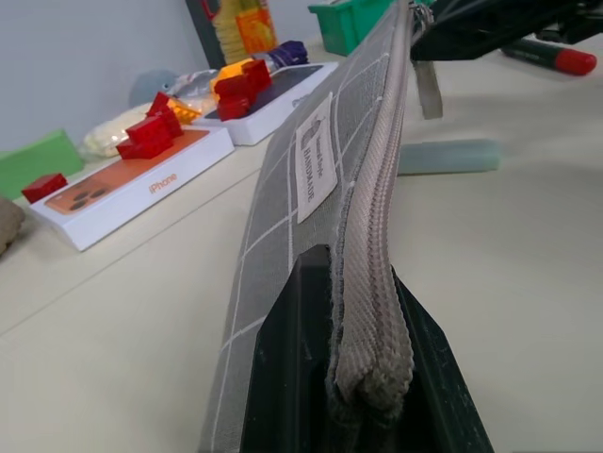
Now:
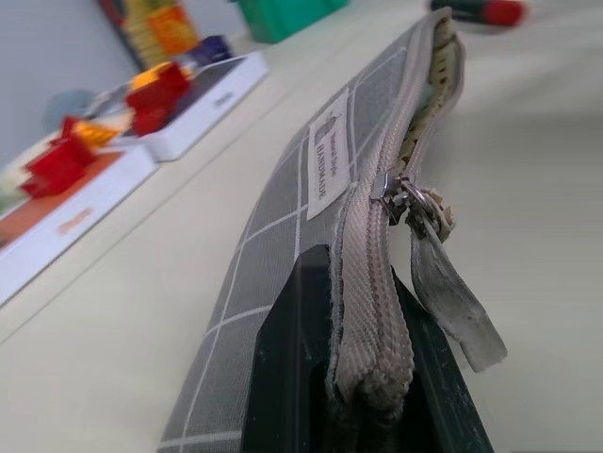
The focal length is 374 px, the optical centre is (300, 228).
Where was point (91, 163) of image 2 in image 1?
[179, 136]
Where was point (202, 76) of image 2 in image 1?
[282, 76]
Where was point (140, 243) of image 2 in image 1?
[220, 209]
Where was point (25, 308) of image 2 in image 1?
[118, 246]
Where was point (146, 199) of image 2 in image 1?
[224, 175]
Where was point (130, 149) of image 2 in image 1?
[215, 130]
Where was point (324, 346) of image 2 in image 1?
on the gripper
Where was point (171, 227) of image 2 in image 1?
[248, 201]
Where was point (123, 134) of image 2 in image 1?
[206, 116]
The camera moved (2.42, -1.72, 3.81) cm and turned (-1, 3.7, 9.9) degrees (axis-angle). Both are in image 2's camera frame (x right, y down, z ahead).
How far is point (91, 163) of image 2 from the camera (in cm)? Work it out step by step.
In image 1: (179, 136)
Lens distortion: small
With the camera's turn undone = (179, 136) rotated by (1, -3.7, -9.9) degrees = (136, 152)
Parallax in x = 136 - 91 = 45 px
Pixels from centre = 136 - 300 = -164 px
Depth = (focal length * move right - pixels from centre * move ahead) / parallax = (374 * 2.42 - (-164) * 3.81) / 45 = (905.08 - (-624.84)) / 45 = 1529.92 / 45 = 34.0 cm
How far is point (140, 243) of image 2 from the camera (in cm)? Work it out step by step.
In image 1: (220, 209)
Lens distortion: small
With the camera's turn undone = (220, 209) rotated by (1, -3.7, -9.9) degrees = (192, 219)
Parallax in x = 192 - 140 = 52 px
Pixels from centre = 192 - 300 = -108 px
Depth = (focal length * move right - pixels from centre * move ahead) / parallax = (374 * 2.42 - (-108) * 3.81) / 52 = (905.08 - (-411.48)) / 52 = 1316.56 / 52 = 25.3 cm
